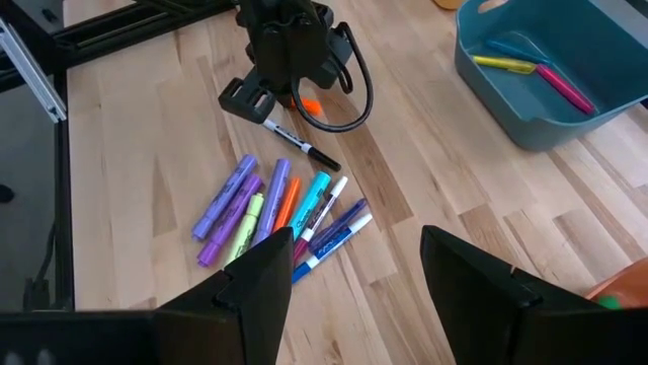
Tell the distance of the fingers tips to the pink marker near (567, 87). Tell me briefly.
About 0.442 meters from the pink marker near (567, 87).
